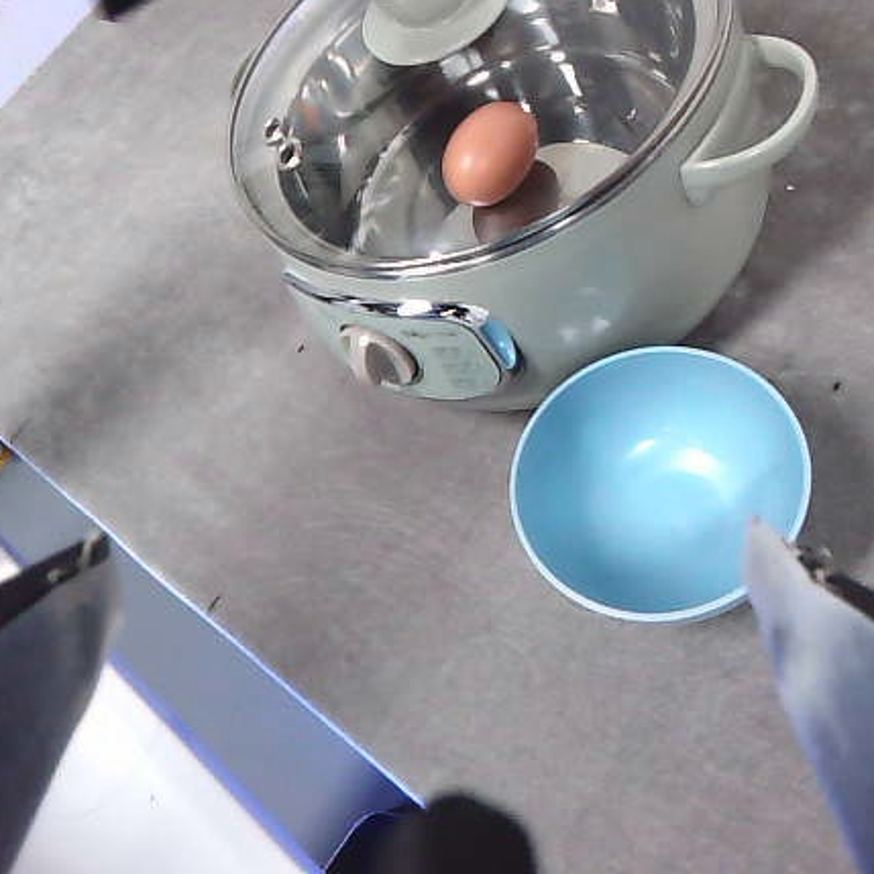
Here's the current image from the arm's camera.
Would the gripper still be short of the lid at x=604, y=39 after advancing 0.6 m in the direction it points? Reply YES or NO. NO.
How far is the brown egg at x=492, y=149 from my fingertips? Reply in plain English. Distance is 0.351 m.
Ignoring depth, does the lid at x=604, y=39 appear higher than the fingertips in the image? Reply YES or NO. YES.
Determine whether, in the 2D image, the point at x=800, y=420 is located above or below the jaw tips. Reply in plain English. The point at x=800, y=420 appears above the jaw tips in the 2D image.
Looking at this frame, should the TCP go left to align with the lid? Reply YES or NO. NO.
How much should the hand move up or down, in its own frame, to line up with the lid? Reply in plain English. Just 0.065 m up.
